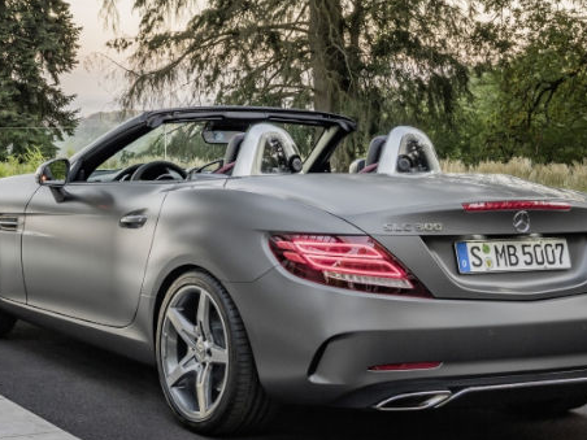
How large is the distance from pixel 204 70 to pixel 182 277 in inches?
782

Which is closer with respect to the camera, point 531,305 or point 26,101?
point 531,305

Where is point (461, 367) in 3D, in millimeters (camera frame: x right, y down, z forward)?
(632, 557, 4585)

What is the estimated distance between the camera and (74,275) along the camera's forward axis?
643 centimetres

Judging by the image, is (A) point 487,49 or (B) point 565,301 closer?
(B) point 565,301

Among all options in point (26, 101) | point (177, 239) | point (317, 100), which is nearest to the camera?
point (177, 239)

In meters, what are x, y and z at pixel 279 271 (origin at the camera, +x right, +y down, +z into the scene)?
(-0.05, 0.20, 4.73)

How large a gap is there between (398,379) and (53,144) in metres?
13.1

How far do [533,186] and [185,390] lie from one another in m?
1.80

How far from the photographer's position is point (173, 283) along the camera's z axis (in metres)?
5.45

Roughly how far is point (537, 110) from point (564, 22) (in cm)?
386

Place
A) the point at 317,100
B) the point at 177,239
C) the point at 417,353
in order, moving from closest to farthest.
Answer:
the point at 417,353 < the point at 177,239 < the point at 317,100

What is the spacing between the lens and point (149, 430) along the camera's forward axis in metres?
5.49

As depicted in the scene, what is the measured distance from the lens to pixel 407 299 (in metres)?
4.56

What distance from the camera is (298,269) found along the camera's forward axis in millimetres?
4696

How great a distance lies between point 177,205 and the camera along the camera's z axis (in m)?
5.54

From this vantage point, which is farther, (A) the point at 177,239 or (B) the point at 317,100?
(B) the point at 317,100

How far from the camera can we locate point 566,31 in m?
32.9

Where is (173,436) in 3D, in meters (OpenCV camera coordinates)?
(-0.53, 0.95, 5.36)

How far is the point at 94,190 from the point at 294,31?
17.4 meters

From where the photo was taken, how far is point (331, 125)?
6830 mm

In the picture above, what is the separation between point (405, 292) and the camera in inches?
181

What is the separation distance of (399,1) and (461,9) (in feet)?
5.77
